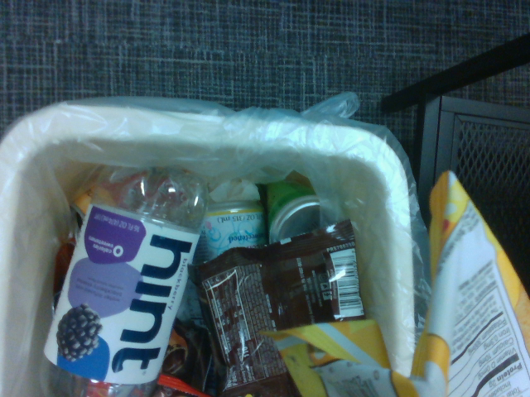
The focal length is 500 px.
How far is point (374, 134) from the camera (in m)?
0.286
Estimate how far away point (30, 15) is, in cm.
59.0
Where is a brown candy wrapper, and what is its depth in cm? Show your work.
Pixel: (296, 281)
Endpoints: (211, 331), (359, 299)
Apparent size = √((359 − 211)² + (331 − 299)²) = 151 px
Actual size ≈ 9.4 cm
Distance from the camera = focal length × actual size / apparent size = 500 × 9.4 / 151 = 31.1 cm
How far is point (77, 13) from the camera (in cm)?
60.1
